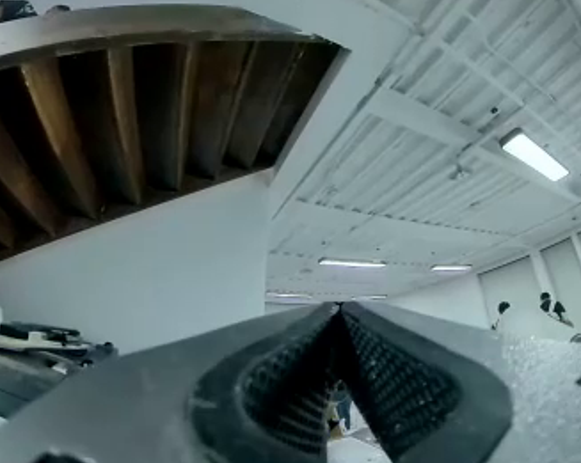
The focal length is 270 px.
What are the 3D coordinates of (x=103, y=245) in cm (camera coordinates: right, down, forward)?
(-117.3, 13.0, 159.6)

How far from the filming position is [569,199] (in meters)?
2.69

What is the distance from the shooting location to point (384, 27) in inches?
35.83

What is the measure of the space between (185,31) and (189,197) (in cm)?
130.4

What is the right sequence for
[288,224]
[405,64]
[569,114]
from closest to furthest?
[405,64], [569,114], [288,224]

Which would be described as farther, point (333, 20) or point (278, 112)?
point (278, 112)

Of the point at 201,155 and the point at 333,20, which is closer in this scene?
the point at 333,20

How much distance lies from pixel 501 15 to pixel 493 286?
22.230 feet

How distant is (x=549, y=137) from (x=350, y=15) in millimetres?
2368

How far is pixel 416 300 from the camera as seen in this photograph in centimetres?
688.7

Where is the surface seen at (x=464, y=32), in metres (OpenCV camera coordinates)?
(0.973, -1.100, 1.042)

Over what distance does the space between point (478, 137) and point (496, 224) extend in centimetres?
280.4

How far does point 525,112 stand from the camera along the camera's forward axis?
4.442 ft

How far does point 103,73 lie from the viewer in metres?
0.75

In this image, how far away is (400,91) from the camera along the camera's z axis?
1520 millimetres

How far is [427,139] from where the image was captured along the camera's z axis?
1958 millimetres

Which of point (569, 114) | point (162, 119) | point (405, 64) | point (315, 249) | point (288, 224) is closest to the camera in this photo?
point (405, 64)

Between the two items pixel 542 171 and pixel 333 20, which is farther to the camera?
pixel 542 171

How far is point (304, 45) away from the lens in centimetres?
107.5

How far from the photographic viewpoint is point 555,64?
3.534 ft

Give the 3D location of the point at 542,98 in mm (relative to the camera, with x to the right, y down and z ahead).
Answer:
(1965, -957, 1362)

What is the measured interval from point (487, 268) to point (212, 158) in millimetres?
7047

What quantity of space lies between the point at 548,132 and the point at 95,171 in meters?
3.48
